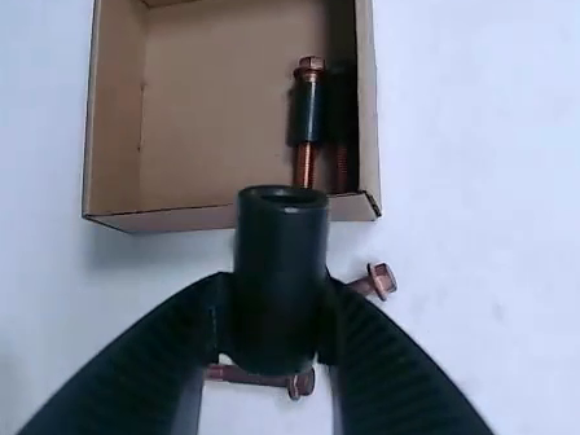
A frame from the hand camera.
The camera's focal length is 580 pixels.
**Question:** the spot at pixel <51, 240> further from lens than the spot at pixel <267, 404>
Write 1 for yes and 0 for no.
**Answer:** 1

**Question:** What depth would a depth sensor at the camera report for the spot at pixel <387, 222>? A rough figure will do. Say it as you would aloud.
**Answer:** Three hundred eleven millimetres

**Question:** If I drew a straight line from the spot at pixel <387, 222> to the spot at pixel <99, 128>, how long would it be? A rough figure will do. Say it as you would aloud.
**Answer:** One hundred sixty-four millimetres

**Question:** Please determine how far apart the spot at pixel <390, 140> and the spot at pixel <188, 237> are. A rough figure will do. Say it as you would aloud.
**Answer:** One hundred twenty-nine millimetres

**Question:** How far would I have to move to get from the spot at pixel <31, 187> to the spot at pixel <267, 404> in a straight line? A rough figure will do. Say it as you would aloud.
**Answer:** Two hundred nine millimetres

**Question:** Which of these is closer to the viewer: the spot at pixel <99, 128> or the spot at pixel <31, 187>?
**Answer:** The spot at pixel <99, 128>

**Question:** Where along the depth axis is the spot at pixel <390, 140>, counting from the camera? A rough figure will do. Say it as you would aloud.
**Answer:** Three hundred twenty millimetres

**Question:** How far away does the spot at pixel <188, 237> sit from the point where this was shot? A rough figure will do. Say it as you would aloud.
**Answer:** Three hundred forty-one millimetres

